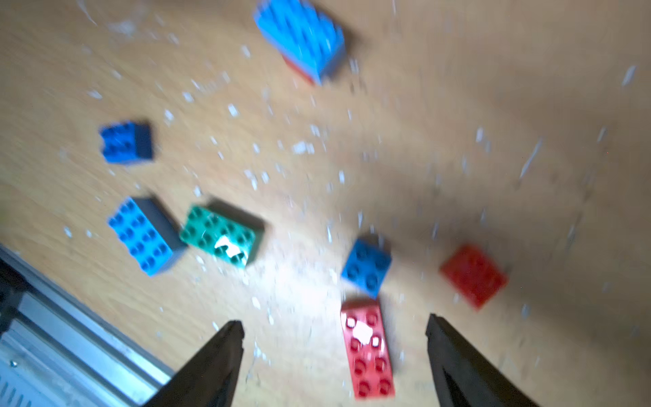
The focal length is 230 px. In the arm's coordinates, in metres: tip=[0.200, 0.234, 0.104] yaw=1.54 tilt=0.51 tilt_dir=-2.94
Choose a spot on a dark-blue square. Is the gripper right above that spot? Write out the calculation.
Dark-blue square: pixel (365, 270)
Where the gripper would land: (344, 274)
Offset right in the picture ≈ 0.016 m
Offset up in the picture ≈ 0.003 m
Picture right, in the arm's axes = (cos(yaw), sin(yaw)) = (cos(1.54), sin(1.54)) = (0.031, 1.000)
Picture up, in the arm's axes = (-sin(yaw), cos(yaw)) = (-1.000, 0.031)
Move = offset right * picture right + offset up * picture up = 0.016 * (0.031, 1.000) + 0.003 * (-1.000, 0.031) = (-0.003, 0.016) m
New position = tip + move = (0.200, 0.234) + (-0.003, 0.016) = (0.197, 0.250) m
Distance to move = sqrt((-0.003)^2 + 0.016^2) = 0.016 m
Lined up (within 0.02 m)? 0.016 < 0.02, so yes
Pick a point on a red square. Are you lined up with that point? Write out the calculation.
Red square: pixel (471, 270)
Where the gripper would land: (344, 274)
Offset right in the picture ≈ 0.093 m
Offset up in the picture ≈ 0.007 m
Picture right, in the arm's axes = (cos(yaw), sin(yaw)) = (cos(1.54), sin(1.54)) = (0.031, 1.000)
Picture up, in the arm's axes = (-sin(yaw), cos(yaw)) = (-1.000, 0.031)
Move = offset right * picture right + offset up * picture up = 0.093 * (0.031, 1.000) + 0.007 * (-1.000, 0.031) = (-0.004, 0.093) m
New position = tip + move = (0.200, 0.234) + (-0.004, 0.093) = (0.196, 0.327) m
Distance to move = sqrt((-0.004)^2 + 0.093^2) = 0.093 m
Lined up (within 0.02 m)? 0.093 >= 0.02, so no
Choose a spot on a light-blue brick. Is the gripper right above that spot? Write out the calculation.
Light-blue brick: pixel (299, 30)
Where the gripper would land: (344, 274)
Offset right in the picture ≈ -0.033 m
Offset up in the picture ≈ 0.170 m
Picture right, in the arm's axes = (cos(yaw), sin(yaw)) = (cos(1.54), sin(1.54)) = (0.031, 1.000)
Picture up, in the arm's axes = (-sin(yaw), cos(yaw)) = (-1.000, 0.031)
Move = offset right * picture right + offset up * picture up = -0.033 * (0.031, 1.000) + 0.170 * (-1.000, 0.031) = (-0.171, -0.028) m
New position = tip + move = (0.200, 0.234) + (-0.171, -0.028) = (0.029, 0.206) m
Distance to move = sqrt((-0.171)^2 + (-0.028)^2) = 0.173 m
Lined up (within 0.02 m)? 0.173 >= 0.02, so no
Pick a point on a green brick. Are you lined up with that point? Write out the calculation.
Green brick: pixel (229, 240)
Where the gripper would land: (344, 274)
Offset right in the picture ≈ -0.097 m
Offset up in the picture ≈ 0.022 m
Picture right, in the arm's axes = (cos(yaw), sin(yaw)) = (cos(1.54), sin(1.54)) = (0.031, 1.000)
Picture up, in the arm's axes = (-sin(yaw), cos(yaw)) = (-1.000, 0.031)
Move = offset right * picture right + offset up * picture up = -0.097 * (0.031, 1.000) + 0.022 * (-1.000, 0.031) = (-0.025, -0.096) m
New position = tip + move = (0.200, 0.234) + (-0.025, -0.096) = (0.175, 0.138) m
Distance to move = sqrt((-0.025)^2 + (-0.096)^2) = 0.099 m
Lined up (within 0.02 m)? 0.099 >= 0.02, so no
